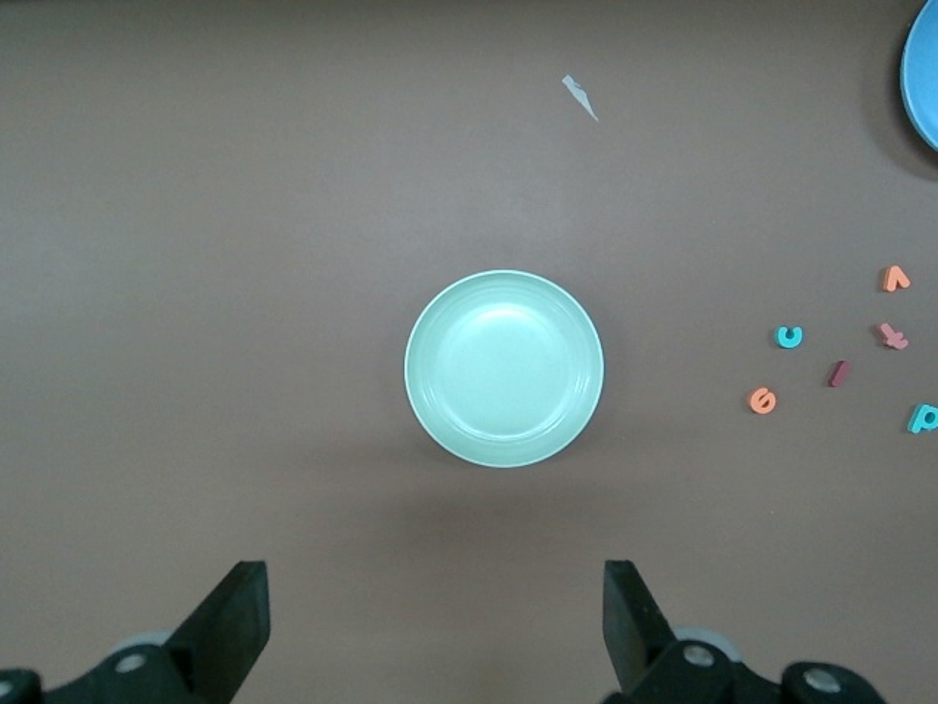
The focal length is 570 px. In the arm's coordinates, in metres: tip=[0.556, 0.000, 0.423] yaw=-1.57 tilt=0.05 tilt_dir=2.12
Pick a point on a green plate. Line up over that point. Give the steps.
Green plate: pixel (503, 360)
Spot straight below the gripper: (480, 373)
Error right in the image ~ 0.024 m
Error up in the image ~ 0.013 m
Image right, in the arm's axes = (cos(yaw), sin(yaw)) = (cos(-1.57), sin(-1.57)) = (0.001, -1.000)
Image up, in the arm's axes = (-sin(yaw), cos(yaw)) = (1.000, 0.001)
Move = error right * image right + error up * image up = 0.024 * (0.001, -1.000) + 0.013 * (1.000, 0.001) = (0.013, -0.024) m
Goal = tip + move = (0.556, 0.000) + (0.013, -0.024) = (0.569, -0.024) m
Length of the move = sqrt(0.013**2 + (-0.024)**2) = 0.027 m
Lined up to begin with (within 0.02 m)? 0.027 >= 0.02, so no
